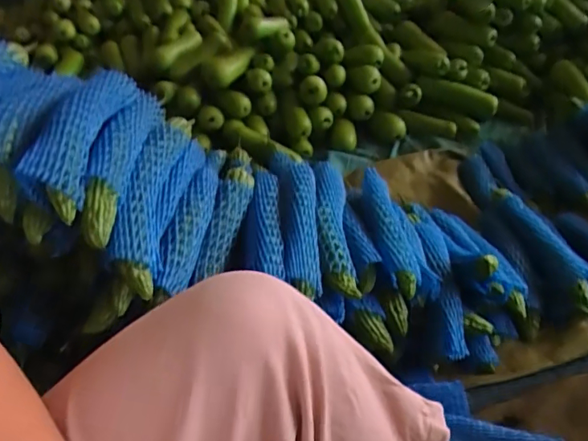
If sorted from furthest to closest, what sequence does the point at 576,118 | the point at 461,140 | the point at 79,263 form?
1. the point at 461,140
2. the point at 576,118
3. the point at 79,263

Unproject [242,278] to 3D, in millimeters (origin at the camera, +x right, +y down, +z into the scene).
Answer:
(-39, 45, 372)

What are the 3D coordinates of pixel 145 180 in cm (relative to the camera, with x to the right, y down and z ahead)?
(-18.0, -4.9, 59.0)

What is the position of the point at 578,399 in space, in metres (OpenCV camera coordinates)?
(0.420, 0.264, 0.702)

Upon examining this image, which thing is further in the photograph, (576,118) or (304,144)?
(304,144)

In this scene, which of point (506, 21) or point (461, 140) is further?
point (506, 21)

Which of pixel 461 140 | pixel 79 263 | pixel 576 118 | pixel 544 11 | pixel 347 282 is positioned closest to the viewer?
pixel 79 263

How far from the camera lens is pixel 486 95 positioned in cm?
131.7

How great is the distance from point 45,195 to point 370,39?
109.0 centimetres

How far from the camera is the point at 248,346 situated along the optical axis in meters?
0.340

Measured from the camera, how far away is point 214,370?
343mm

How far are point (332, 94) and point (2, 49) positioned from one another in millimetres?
814

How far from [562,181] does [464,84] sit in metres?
0.437

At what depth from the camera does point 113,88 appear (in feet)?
1.993

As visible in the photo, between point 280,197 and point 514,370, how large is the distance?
456 mm

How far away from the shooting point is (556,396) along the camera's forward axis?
71.2 cm

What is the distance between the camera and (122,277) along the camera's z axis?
531 millimetres

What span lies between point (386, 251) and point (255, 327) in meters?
0.386

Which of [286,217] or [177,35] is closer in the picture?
[286,217]

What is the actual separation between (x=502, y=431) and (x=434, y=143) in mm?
801

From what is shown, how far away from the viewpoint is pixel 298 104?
128.2cm

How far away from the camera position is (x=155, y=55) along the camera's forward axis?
142.3 cm

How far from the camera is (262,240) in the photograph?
636mm
